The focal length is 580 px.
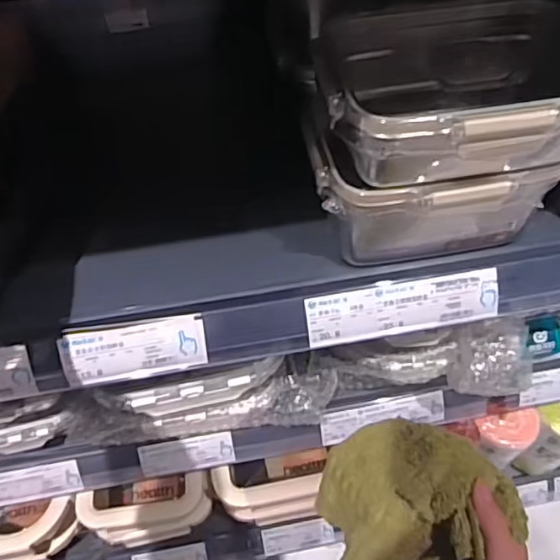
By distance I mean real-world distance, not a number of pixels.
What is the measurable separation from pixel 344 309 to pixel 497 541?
17.8 cm

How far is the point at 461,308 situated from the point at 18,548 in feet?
1.839

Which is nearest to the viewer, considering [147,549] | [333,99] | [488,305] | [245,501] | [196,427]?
[333,99]

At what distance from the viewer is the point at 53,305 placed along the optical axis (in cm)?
43.4

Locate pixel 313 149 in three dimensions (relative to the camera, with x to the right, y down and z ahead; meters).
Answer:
(0.022, -0.086, 0.382)

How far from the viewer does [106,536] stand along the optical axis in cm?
71.0

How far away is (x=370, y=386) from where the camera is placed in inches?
23.67

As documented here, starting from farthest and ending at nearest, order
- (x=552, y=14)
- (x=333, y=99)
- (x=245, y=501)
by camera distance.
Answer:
(x=245, y=501)
(x=552, y=14)
(x=333, y=99)

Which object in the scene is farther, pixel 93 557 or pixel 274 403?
pixel 93 557

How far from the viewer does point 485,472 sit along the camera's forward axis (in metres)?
0.397

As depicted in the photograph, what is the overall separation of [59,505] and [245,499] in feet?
0.720

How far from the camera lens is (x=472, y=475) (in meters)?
0.390

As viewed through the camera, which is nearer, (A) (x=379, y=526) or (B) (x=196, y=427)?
(A) (x=379, y=526)

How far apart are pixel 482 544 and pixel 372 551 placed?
0.085 m

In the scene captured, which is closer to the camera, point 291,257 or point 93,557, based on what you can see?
point 291,257

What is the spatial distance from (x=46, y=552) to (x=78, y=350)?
42.6 centimetres

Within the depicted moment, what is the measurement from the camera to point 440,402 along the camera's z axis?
24.33 inches

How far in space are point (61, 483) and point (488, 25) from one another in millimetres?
559

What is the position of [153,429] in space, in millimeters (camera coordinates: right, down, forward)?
(-117, 139, 538)

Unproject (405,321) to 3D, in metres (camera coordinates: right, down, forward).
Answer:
(0.093, 0.031, 0.431)

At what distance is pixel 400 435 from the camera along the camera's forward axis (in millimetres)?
423

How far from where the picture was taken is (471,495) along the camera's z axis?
0.384m

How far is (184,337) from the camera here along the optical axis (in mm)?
411
